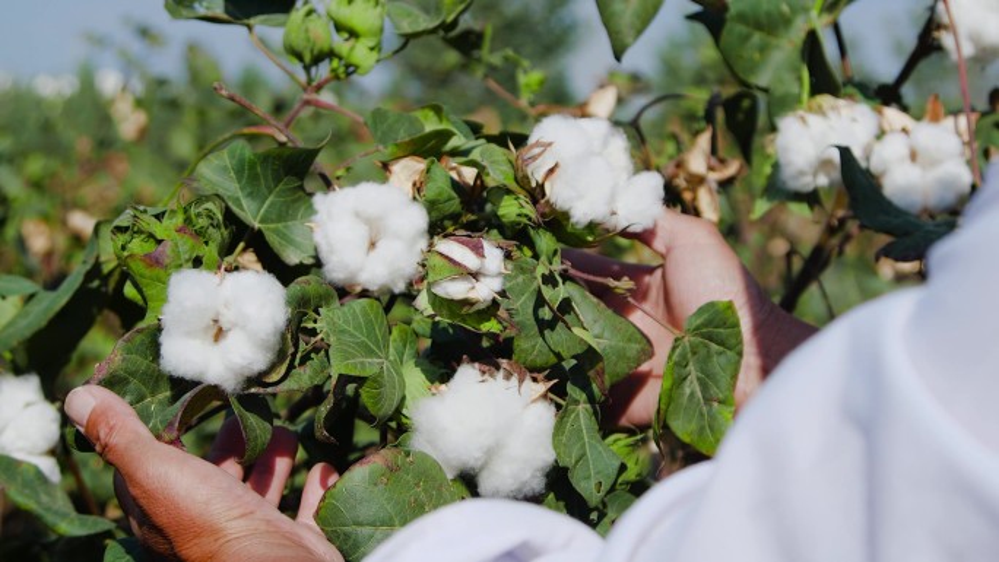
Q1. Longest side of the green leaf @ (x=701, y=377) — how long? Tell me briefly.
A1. 8.2cm, roughly.

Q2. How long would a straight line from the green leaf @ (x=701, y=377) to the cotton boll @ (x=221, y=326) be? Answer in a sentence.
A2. My estimate is 27.2cm.

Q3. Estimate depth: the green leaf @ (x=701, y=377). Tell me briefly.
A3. Close to 92.5cm.

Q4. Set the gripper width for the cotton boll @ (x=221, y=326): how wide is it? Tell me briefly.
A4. Something like 6.8cm.

